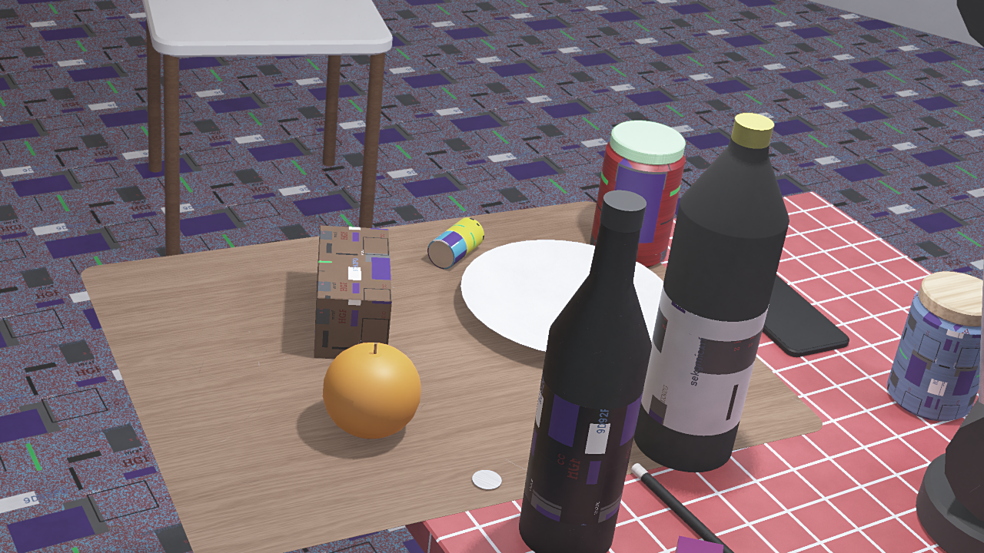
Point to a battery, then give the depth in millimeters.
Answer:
(455, 243), 1445 millimeters

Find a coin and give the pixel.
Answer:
(487, 480)

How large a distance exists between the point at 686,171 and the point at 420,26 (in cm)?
100.2

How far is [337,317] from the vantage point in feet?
4.180

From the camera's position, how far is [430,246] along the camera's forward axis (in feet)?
4.758

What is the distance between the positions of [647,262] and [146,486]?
1042mm

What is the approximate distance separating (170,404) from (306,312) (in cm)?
19.0

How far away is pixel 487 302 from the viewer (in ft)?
4.550

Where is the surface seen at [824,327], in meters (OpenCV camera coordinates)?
(0.335, 0.051, 1.424)

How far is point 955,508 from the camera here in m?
1.154

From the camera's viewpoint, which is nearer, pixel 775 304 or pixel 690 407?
pixel 690 407

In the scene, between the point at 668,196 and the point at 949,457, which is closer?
the point at 949,457

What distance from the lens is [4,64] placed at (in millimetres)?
3436

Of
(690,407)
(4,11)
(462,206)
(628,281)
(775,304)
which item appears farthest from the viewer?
(4,11)

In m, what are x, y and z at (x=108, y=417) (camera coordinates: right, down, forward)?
(-0.628, 0.231, 2.321)

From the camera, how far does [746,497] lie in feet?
3.911

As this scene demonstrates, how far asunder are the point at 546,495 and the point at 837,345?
1.495ft

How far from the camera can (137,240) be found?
280.8 centimetres

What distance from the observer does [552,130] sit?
3.454m
